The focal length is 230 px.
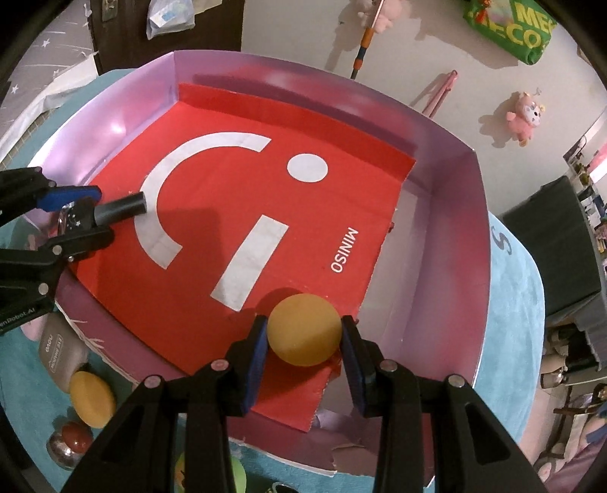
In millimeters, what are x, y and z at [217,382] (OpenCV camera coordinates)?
(-29, 39, 66)

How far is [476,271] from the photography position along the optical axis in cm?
9.7

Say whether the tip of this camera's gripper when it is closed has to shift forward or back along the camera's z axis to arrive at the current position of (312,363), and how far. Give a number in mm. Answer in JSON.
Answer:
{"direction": "back", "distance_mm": 23}

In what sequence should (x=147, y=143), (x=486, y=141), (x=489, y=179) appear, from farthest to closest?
(x=489, y=179)
(x=486, y=141)
(x=147, y=143)

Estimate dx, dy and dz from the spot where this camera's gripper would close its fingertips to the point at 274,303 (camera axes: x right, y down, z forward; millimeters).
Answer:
(-19, -13, 5)

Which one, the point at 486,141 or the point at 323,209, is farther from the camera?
the point at 486,141

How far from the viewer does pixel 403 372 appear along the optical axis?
0.230 feet

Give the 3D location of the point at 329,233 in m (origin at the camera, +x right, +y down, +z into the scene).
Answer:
(0.017, -0.020, 0.156)

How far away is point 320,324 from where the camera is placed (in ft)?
0.37

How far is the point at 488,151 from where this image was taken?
77.8cm

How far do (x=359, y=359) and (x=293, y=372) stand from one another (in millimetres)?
53

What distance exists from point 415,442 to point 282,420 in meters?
0.09

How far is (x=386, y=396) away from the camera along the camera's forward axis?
66 millimetres

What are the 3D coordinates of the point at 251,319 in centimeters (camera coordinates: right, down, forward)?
(-3.0, 3.2, 12.9)

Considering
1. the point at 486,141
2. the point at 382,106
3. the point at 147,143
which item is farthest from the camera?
the point at 486,141

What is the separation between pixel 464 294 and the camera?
9.9 cm

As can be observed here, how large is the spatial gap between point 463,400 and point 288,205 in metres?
0.15

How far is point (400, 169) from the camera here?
17.3 cm

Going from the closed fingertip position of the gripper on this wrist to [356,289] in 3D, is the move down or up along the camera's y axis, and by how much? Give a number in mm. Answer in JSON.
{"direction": "up", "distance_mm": 20}

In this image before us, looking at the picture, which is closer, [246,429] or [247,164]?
[246,429]

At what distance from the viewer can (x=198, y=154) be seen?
0.17m

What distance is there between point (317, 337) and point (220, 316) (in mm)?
58

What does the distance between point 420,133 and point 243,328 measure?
0.626 feet

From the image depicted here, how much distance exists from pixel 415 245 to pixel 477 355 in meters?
0.11

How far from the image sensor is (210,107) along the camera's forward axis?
185mm

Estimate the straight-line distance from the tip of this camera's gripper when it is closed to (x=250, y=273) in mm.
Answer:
46

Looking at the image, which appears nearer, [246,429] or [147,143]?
[246,429]
